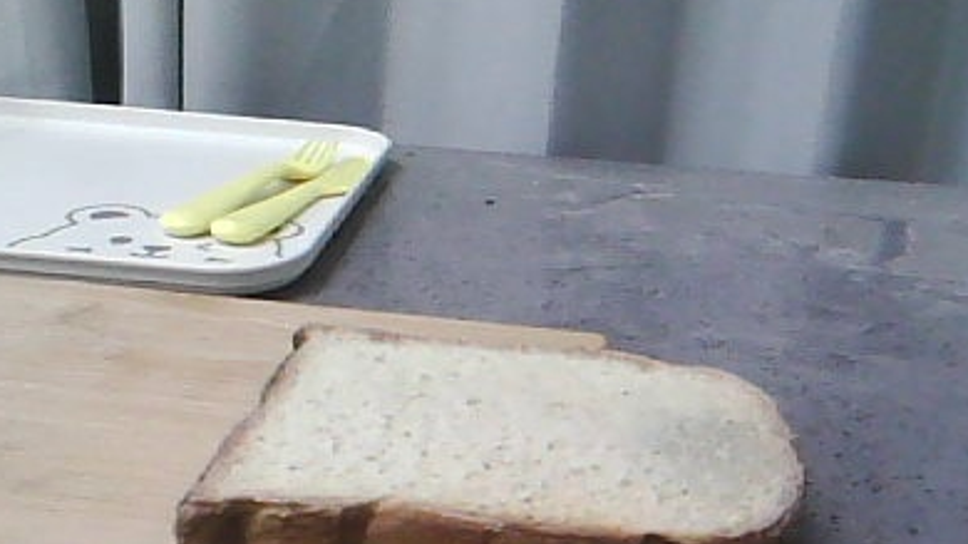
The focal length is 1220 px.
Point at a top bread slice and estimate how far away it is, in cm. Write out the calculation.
Pixel: (510, 473)
Opposite edges: (223, 446), (801, 495)
Span in pixels = √((801 − 223)² + (495 − 446)²) = 580 px
Real span ≈ 13.5 cm
Depth = focal length × real span ÷ span in pixels = 1220 × 13.5 ÷ 580 = 28.4 cm
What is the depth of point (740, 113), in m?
0.734
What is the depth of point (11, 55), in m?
0.744
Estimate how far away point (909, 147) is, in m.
0.746
